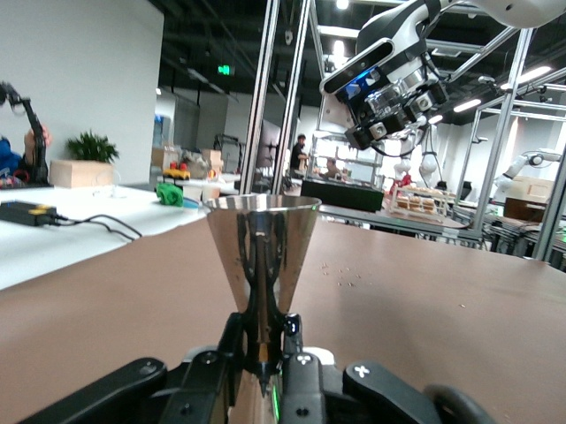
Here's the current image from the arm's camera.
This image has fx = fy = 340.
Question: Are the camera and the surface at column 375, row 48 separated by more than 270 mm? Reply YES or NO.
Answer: YES

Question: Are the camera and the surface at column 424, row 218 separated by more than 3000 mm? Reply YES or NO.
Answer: NO

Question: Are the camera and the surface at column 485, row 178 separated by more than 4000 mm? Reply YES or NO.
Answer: NO

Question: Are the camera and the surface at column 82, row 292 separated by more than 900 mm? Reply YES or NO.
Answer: NO

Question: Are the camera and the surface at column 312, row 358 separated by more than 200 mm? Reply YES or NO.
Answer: NO

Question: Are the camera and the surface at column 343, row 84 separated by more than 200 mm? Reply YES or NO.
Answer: YES

